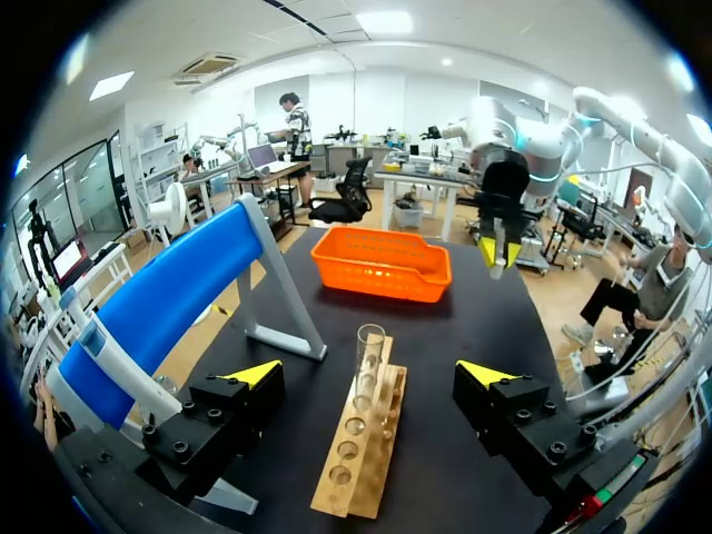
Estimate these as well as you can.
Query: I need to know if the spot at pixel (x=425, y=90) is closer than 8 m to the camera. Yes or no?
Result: yes
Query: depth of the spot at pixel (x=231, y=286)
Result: approx. 1.75 m
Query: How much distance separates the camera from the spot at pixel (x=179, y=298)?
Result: approx. 0.16 m
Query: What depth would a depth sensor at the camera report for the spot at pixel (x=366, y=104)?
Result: approx. 4.01 m
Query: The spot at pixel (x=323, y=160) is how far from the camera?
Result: approx. 4.41 m
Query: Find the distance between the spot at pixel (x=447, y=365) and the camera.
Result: approx. 0.37 m
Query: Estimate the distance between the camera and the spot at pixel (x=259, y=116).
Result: approx. 4.43 m
